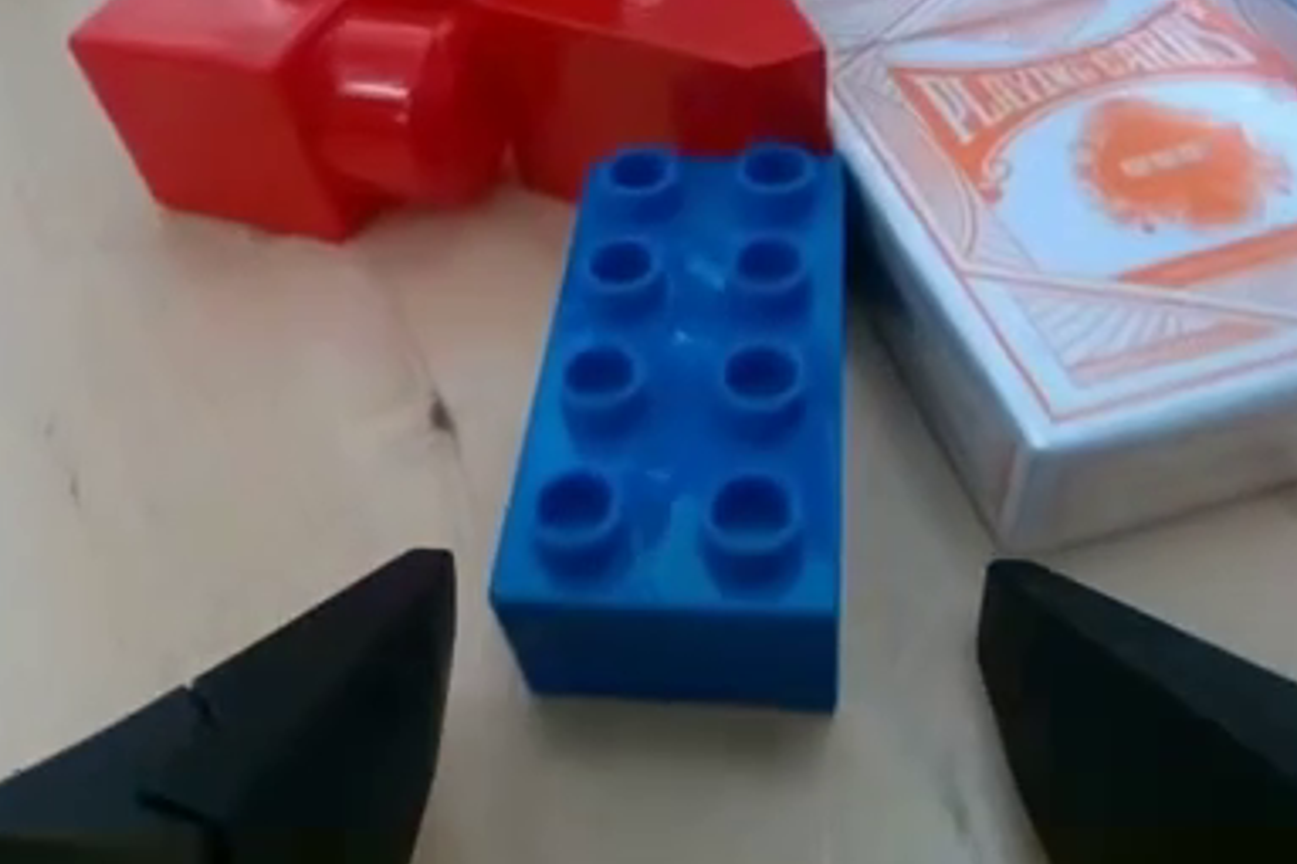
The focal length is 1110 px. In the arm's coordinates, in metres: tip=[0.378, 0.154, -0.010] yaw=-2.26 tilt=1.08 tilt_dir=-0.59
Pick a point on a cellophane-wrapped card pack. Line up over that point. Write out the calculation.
Cellophane-wrapped card pack: pixel (1210, 191)
Spot straight below the gripper: (724, 601)
Offset right in the image: about 0.057 m
Offset up in the image: about 0.042 m
Image right, in the arm's axes = (cos(yaw), sin(yaw)) = (cos(-2.26), sin(-2.26)) = (-0.636, -0.772)
Image up, in the arm's axes = (-sin(yaw), cos(yaw)) = (0.772, -0.636)
Move = offset right * image right + offset up * image up = 0.057 * (-0.636, -0.772) + 0.042 * (0.772, -0.636) = (-0.004, -0.071) m
Goal = tip + move = (0.378, 0.154) + (-0.004, -0.071) = (0.374, 0.083) m
Distance to move = sqrt((-0.004)^2 + (-0.071)^2) = 0.071 m
Lined up before moving (within 0.02 m)? 0.071 >= 0.02, so no
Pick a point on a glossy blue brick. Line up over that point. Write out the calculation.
Glossy blue brick: pixel (678, 428)
Spot straight below the gripper: (724, 601)
Offset right in the image: about -0.004 m
Offset up in the image: about 0.014 m
Image right, in the arm's axes = (cos(yaw), sin(yaw)) = (cos(-2.26), sin(-2.26)) = (-0.636, -0.772)
Image up, in the arm's axes = (-sin(yaw), cos(yaw)) = (0.772, -0.636)
Move = offset right * image right + offset up * image up = -0.004 * (-0.636, -0.772) + 0.014 * (0.772, -0.636) = (0.013, -0.006) m
Goal = tip + move = (0.378, 0.154) + (0.013, -0.006) = (0.391, 0.148) m
Distance to move = sqrt(0.013^2 + (-0.006)^2) = 0.014 m
Lined up before moving (within 0.02 m)? 0.014 < 0.02, so yes
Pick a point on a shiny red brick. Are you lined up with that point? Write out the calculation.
Shiny red brick: pixel (431, 1)
Spot straight below the gripper: (724, 601)
Offset right in the image: about -0.037 m
Offset up in the image: about 0.097 m
Image right, in the arm's axes = (cos(yaw), sin(yaw)) = (cos(-2.26), sin(-2.26)) = (-0.636, -0.772)
Image up, in the arm's axes = (-sin(yaw), cos(yaw)) = (0.772, -0.636)
Move = offset right * image right + offset up * image up = -0.037 * (-0.636, -0.772) + 0.097 * (0.772, -0.636) = (0.098, -0.033) m
Goal = tip + move = (0.378, 0.154) + (0.098, -0.033) = (0.476, 0.121) m
Distance to move = sqrt(0.098^2 + (-0.033)^2) = 0.103 m
Lined up (within 0.02 m)? 0.103 >= 0.02, so no
